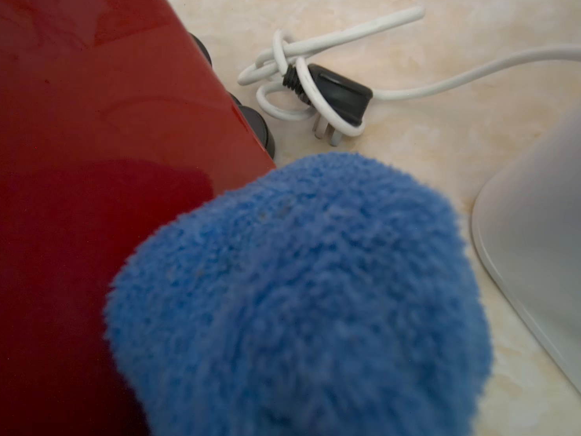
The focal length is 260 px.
Where in the image can you see the plug? (Use 'not visible' if it's out of view.) 344,95
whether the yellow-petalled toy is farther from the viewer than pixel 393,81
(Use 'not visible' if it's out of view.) not visible
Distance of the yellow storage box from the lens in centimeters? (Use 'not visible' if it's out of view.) not visible
